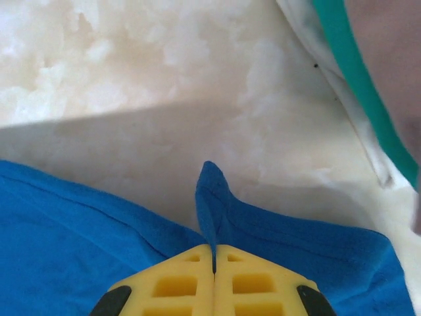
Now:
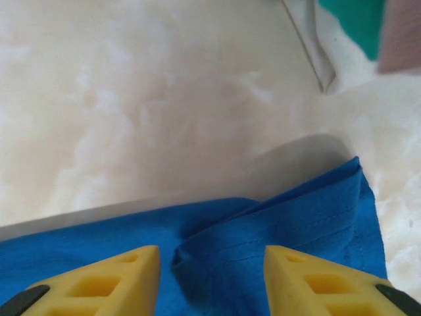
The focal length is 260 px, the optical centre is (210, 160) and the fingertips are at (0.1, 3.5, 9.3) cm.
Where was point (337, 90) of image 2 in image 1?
[393, 187]
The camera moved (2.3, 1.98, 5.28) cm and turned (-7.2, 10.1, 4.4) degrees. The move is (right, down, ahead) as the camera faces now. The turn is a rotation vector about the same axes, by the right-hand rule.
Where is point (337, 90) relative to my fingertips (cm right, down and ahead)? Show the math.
Same point in image 1: (393, 187)
Lens distortion: small
Without the rotation = (393, 187) rotated by (7.2, -10.1, -4.4) degrees = (331, 142)
Disparity in y = 142 - 90 = 52 px
Pixels from centre = 142 - 160 = -18 px
Depth = (focal length * move down - pixels from centre * move ahead) / disparity = (260 * 1.98 - (-18) * 5.28) / 52 = (514.8 - (-95.04)) / 52 = 609.84 / 52 = 11.7 cm
Right of the camera = (x - centre x) * depth / focal length = (337 - 210) * 11.7 / 260 = 5.7 cm
Down from the camera = (y - centre y) * depth / focal length = (90 - 160) * 11.7 / 260 = -3.1 cm
Offset = (right, down, depth) - fingertips = (5.7, -3.1, 11.7) - (0.1, 3.5, 9.3) = (5.6, -6.6, 2.4) cm
Is that point where the fingertips would close? no
